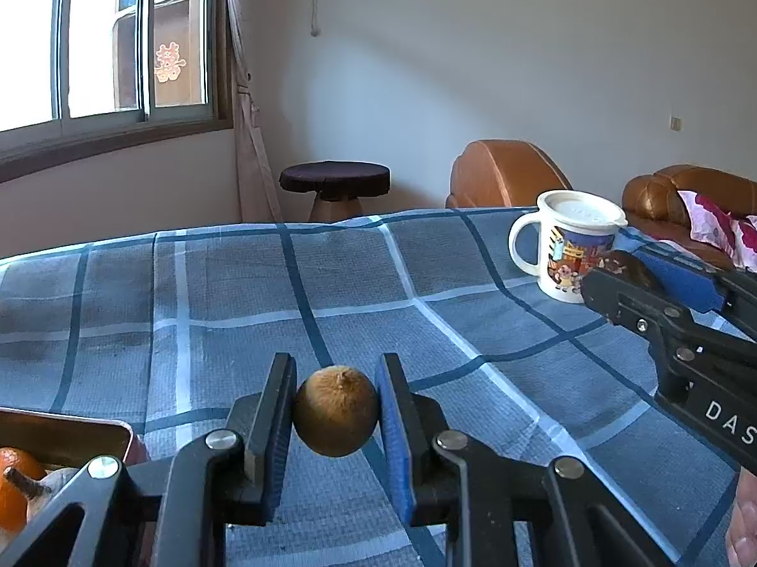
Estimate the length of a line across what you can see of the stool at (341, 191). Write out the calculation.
Physical size: about 51.2 cm
Endpoints: (293, 191), (387, 191)
Size in pixels = 387 - 293 = 94 px
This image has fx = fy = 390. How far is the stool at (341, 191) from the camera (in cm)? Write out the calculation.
Distance = focal length * physical size / size in pixels = 390 * 51.2 / 94 = 212.4 cm
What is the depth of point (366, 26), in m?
2.150
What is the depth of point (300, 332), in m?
0.311
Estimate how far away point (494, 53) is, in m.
2.022
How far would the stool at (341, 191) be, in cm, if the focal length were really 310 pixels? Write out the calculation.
Distance = focal length * physical size / size in pixels = 310 * 51.2 / 94 = 168.9 cm
